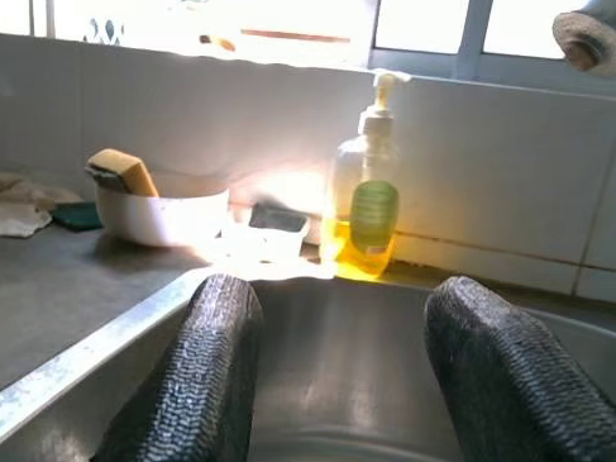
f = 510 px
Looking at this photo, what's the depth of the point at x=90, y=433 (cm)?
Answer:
Depth: 28.8 cm.
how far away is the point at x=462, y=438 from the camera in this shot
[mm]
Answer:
It's roughly 84 mm from the lens.
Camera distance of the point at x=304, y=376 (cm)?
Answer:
It's about 48.1 cm away.
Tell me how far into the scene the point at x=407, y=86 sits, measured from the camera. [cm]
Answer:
Roughly 52.1 cm.
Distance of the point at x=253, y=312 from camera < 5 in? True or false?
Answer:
true
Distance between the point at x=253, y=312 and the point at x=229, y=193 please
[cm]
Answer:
About 51.0 cm, straight-line.
